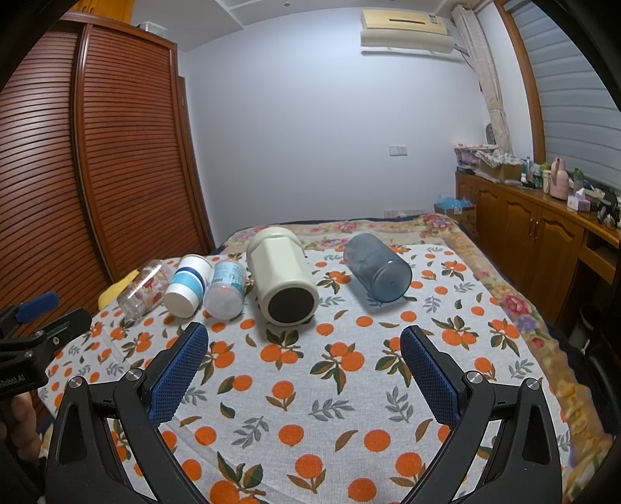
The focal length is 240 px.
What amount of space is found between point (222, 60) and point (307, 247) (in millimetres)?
2147

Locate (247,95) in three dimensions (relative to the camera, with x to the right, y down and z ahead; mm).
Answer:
(-539, -1529, 1833)

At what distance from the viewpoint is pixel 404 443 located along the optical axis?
0.429 feet

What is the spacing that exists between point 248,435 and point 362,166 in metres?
2.181

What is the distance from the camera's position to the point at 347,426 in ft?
0.516

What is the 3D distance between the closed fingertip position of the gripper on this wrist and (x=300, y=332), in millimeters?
154

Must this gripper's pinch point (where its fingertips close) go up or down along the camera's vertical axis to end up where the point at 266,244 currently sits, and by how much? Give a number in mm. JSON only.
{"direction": "up", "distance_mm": 54}

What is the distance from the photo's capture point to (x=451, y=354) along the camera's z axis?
20.0 cm

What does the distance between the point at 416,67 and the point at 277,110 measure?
140.0 centimetres

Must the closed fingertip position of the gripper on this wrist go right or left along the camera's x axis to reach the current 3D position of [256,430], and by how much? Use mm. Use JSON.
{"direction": "left", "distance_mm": 41}

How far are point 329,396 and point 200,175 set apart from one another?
2.518 meters

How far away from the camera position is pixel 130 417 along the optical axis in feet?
0.140

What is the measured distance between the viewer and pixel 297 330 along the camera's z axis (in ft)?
0.908

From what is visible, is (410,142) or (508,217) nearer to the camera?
(508,217)

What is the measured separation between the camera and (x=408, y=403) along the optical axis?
0.541 ft

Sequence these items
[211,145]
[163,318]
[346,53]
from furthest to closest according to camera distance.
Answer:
[211,145]
[346,53]
[163,318]

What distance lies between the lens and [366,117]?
5.948 ft

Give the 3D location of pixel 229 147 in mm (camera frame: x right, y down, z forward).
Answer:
(-724, -1073, 2077)

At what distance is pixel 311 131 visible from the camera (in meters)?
1.936

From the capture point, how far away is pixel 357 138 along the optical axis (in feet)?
6.264

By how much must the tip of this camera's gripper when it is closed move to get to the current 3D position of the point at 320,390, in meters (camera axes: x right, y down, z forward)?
(0.014, 0.086, 0.067)

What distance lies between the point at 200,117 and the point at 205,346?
2.566 m

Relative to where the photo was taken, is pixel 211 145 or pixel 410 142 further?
pixel 211 145

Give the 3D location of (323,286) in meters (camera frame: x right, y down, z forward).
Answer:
(0.029, 0.044, 0.361)

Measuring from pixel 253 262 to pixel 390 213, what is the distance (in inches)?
82.76

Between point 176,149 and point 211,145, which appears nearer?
point 176,149

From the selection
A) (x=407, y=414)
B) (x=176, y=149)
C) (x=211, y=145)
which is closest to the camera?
(x=407, y=414)
